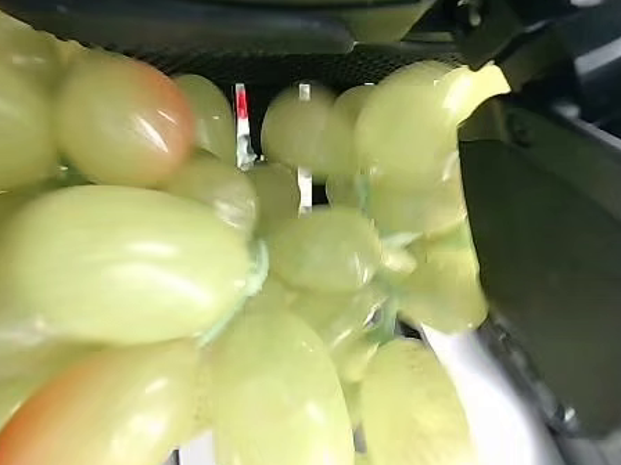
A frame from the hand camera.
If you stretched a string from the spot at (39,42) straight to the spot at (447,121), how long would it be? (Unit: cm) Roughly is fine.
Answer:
9
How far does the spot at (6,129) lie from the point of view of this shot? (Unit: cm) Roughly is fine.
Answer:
7
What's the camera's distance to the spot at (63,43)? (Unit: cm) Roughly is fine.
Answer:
8
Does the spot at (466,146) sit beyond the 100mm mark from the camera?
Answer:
No
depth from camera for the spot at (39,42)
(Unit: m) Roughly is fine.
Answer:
0.08
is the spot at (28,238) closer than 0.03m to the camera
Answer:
No
